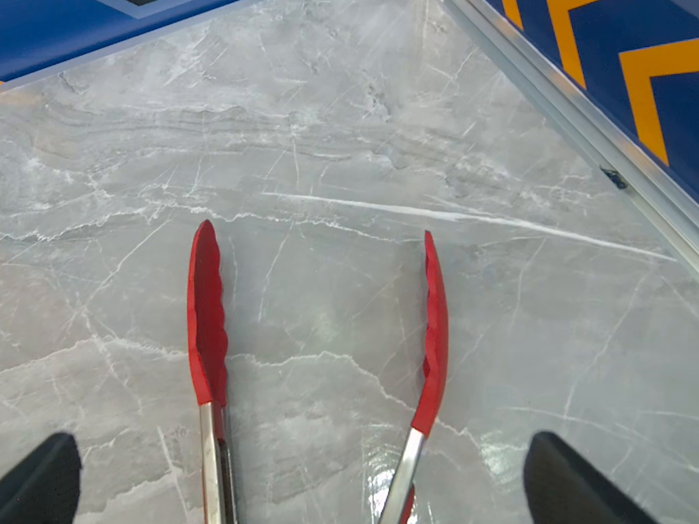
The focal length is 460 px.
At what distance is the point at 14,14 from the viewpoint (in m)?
0.355

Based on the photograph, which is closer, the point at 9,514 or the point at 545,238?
the point at 9,514

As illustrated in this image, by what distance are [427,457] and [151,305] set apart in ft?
0.539

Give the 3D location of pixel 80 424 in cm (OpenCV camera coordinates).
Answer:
(-13.9, 7.7, 23.5)

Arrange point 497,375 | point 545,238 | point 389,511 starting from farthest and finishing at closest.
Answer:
point 545,238 > point 497,375 > point 389,511

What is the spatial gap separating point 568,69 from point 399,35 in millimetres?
144

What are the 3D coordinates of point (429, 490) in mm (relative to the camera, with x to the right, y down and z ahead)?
(33, 91, 219)

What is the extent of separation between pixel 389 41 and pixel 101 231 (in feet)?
0.829

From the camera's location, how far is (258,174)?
0.990 feet

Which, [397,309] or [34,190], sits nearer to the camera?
[397,309]

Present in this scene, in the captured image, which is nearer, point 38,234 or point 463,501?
point 463,501

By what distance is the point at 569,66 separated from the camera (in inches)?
15.08

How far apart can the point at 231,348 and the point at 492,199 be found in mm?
172

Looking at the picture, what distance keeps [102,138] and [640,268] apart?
14.10 inches

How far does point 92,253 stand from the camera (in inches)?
11.03

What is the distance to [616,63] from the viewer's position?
34.0cm

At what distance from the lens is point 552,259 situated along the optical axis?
264mm

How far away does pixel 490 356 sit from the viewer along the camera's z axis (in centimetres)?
24.3

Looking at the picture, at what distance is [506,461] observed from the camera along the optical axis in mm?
223

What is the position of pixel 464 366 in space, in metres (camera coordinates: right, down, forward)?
(0.055, 0.046, 0.242)

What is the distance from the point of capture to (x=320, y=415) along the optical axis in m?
0.234

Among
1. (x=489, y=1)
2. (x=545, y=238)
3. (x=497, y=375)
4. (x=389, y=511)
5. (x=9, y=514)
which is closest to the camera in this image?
(x=9, y=514)

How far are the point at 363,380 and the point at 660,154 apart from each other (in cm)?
26.6
